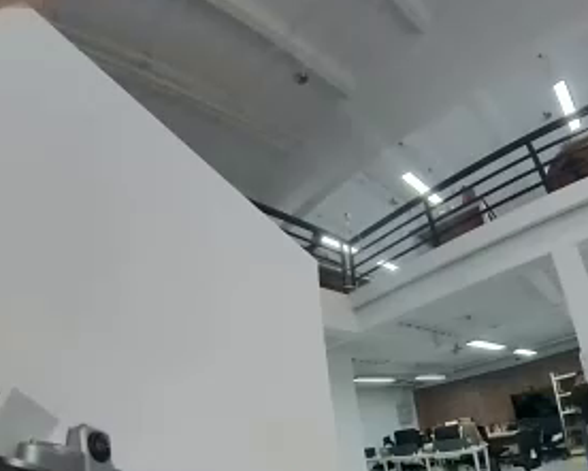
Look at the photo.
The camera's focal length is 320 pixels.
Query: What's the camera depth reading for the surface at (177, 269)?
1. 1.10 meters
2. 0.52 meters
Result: 1
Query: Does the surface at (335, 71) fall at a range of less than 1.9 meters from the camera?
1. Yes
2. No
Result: 2
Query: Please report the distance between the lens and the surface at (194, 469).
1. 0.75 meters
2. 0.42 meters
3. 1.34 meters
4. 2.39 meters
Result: 1
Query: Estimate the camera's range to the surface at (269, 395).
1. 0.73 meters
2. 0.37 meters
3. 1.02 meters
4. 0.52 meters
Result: 3
